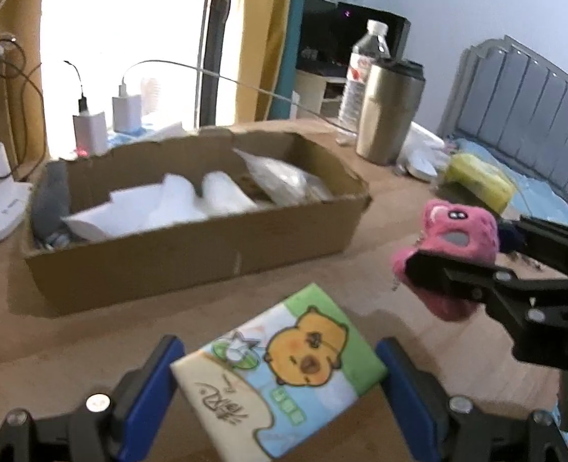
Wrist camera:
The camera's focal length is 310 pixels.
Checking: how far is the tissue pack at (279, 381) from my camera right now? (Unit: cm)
9.0
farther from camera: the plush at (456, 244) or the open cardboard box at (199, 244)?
open cardboard box
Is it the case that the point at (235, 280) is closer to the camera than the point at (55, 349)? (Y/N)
N
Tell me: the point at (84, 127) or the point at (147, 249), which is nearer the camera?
point at (147, 249)
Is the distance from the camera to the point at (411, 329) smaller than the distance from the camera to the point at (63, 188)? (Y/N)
N
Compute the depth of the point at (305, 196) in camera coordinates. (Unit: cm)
23.3
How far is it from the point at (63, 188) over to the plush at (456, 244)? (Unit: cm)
25.1
